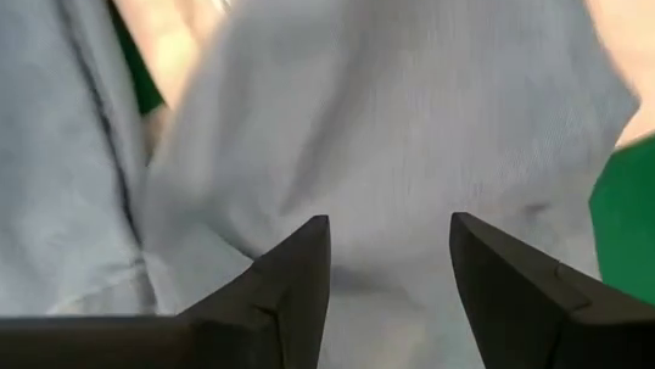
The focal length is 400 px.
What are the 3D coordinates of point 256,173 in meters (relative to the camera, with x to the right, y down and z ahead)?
(-0.035, -0.005, 0.196)

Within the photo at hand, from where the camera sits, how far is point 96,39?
7.10 inches

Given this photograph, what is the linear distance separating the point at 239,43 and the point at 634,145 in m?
0.21

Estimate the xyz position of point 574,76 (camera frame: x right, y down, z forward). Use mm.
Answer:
(127, -56, 193)

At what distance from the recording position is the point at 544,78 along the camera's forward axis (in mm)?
193

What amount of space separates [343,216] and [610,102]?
0.497 ft

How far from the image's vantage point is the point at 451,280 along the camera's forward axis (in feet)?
0.69

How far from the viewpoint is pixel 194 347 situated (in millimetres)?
35

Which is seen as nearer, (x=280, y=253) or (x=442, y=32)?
(x=280, y=253)

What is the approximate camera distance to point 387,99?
0.19 metres

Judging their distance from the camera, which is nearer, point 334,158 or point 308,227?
point 308,227

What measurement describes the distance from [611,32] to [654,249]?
4.91 inches

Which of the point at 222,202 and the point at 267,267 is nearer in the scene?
the point at 267,267

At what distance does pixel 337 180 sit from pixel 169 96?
9.0cm

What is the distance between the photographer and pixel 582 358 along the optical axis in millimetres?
54

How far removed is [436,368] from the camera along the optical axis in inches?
8.78

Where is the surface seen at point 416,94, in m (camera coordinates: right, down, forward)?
(0.045, -0.045, 0.193)

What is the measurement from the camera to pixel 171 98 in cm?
18.9

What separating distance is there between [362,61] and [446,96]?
0.150 ft

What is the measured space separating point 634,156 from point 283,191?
0.19 m

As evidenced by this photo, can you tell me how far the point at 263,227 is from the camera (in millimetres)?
202
